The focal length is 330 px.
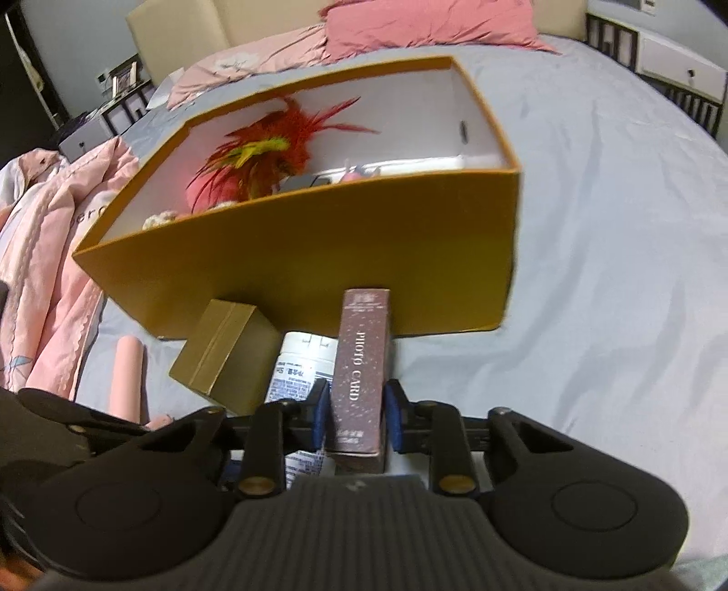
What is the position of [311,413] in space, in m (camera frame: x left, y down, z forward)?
(0.014, 0.033, 0.100)

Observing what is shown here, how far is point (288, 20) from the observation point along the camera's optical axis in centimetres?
92.9

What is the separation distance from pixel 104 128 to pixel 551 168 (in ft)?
5.34

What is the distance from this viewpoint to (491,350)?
20.5 cm

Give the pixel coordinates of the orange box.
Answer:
(318, 254)

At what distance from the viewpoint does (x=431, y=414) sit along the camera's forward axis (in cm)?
9.5

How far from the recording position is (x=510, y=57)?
0.60 metres

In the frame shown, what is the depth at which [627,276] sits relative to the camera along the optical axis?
0.21 metres

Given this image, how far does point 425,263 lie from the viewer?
16.9 centimetres

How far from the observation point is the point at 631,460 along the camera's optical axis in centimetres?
13.7

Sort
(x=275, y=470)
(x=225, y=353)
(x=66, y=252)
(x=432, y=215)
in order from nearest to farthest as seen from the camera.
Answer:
(x=275, y=470), (x=432, y=215), (x=225, y=353), (x=66, y=252)

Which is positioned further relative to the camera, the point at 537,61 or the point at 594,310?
the point at 537,61

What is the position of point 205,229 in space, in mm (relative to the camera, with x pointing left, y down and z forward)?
(79, -40, 163)

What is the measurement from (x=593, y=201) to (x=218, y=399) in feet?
1.17

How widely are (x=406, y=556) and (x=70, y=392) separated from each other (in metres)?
0.39

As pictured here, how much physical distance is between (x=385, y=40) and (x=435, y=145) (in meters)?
0.74

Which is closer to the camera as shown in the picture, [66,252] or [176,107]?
[66,252]

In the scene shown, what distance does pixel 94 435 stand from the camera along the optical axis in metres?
0.12
